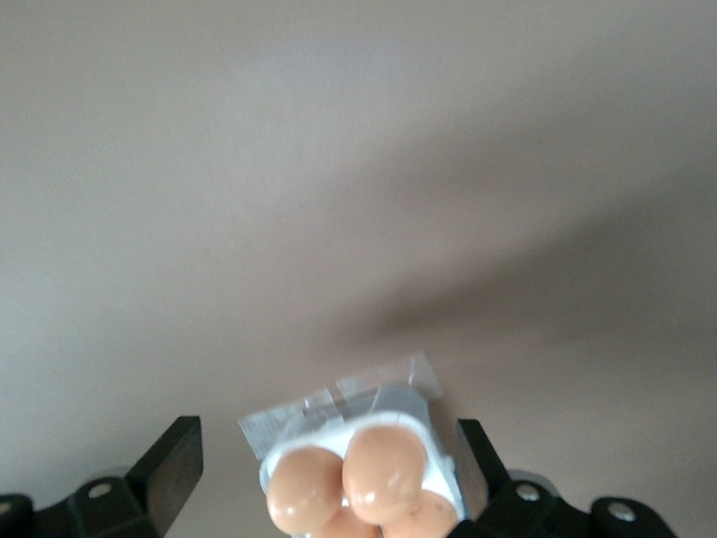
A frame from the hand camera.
Q1. How much distance separates the camera from the spot at pixel (184, 387)?
A1. 27.8 centimetres

Q2. As seen in the photo, which lies farther from the camera: the spot at pixel (512, 113) or the spot at pixel (197, 414)?
A2. the spot at pixel (197, 414)

Q3. Is the spot at pixel (329, 364) nearer than 50 centimetres to the camera or not? Return a boolean.
A3. true

Q4. How far away from the viewer does the spot at pixel (27, 68) sit?
A4. 23.4 centimetres

Q5. From the camera, how far is the spot at pixel (303, 294)?
A5. 24.9 centimetres

Q6. How far does the camera sit from the spot at pixel (673, 183)?
A6. 20.6 centimetres

